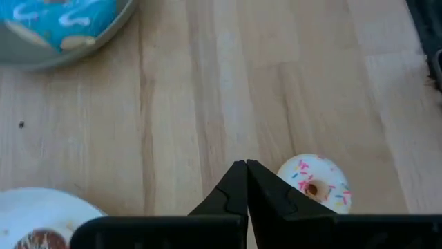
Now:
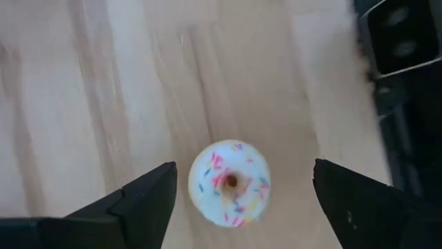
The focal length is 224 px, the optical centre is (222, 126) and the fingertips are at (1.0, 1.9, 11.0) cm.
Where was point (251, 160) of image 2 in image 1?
[334, 169]
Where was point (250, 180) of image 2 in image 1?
[332, 187]
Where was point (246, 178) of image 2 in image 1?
[328, 186]
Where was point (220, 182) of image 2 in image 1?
[304, 187]
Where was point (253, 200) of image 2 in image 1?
[335, 206]
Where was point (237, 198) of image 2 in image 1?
[320, 202]
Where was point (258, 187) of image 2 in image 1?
[341, 193]
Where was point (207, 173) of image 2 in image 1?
[294, 176]
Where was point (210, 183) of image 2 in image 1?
[297, 185]
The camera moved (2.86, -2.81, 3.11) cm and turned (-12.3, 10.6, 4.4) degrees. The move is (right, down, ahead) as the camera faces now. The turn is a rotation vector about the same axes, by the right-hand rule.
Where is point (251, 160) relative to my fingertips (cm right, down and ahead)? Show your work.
Same point in image 1: (334, 169)
Lens distortion: small
Without the rotation = (334, 169) rotated by (12.3, -10.6, -4.4) degrees = (286, 113)
Parallax in y = 113 - 160 = -47 px
Pixels from centre = 113 - 126 = -13 px
Depth = (focal length * move down - pixels from centre * move ahead) / parallax = (224 * (-2.81) - (-13) * 3.11) / (-47) = (-629.44 - (-40.43)) / (-47) = -589.01 / (-47) = 12.5 cm
Right of the camera = (x - centre x) * depth / focal length = (251 - 222) * 12.5 / 224 = 1.6 cm
Down from the camera = (y - centre y) * depth / focal length = (160 - 126) * 12.5 / 224 = 1.9 cm
From the fingertips = (right, down, depth) - fingertips = (1.6, 1.9, 12.5) - (1.0, 1.9, 11.0) = (0.6, 0.0, 1.5) cm
Between the fingers? maybe
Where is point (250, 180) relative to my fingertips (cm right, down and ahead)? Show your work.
Same point in image 1: (332, 187)
Lens distortion: small
Without the rotation = (332, 187) rotated by (12.3, -10.6, -4.4) degrees = (284, 129)
Parallax in y = 129 - 180 = -51 px
Pixels from centre = 129 - 126 = 3 px
Depth = (focal length * move down - pixels from centre * move ahead) / parallax = (224 * (-2.81) - 3 * 3.11) / (-51) = (-629.44 - 9.33) / (-51) = -638.77 / (-51) = 12.5 cm
Right of the camera = (x - centre x) * depth / focal length = (250 - 222) * 12.5 / 224 = 1.6 cm
Down from the camera = (y - centre y) * depth / focal length = (180 - 126) * 12.5 / 224 = 3.0 cm
From the fingertips = (right, down, depth) - fingertips = (1.6, 3.0, 12.5) - (1.0, 1.9, 11.0) = (0.6, 1.1, 1.5) cm
Between the fingers? maybe
